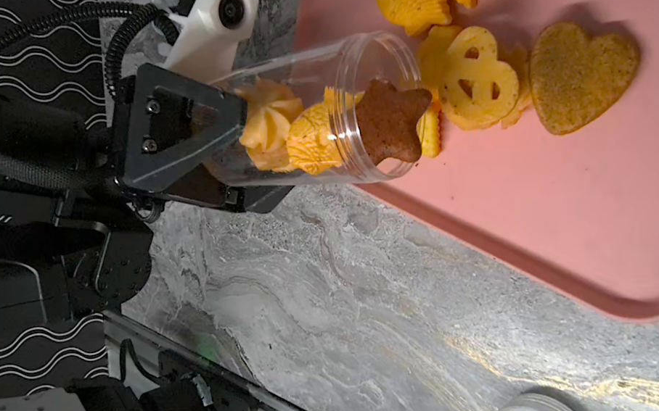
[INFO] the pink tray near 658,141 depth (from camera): 228mm
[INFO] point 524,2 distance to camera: 270mm
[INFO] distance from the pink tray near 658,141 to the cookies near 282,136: 184mm
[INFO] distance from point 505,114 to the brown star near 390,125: 66mm
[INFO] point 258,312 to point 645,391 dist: 341mm
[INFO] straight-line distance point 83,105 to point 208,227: 351mm
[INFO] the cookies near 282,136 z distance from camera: 253mm
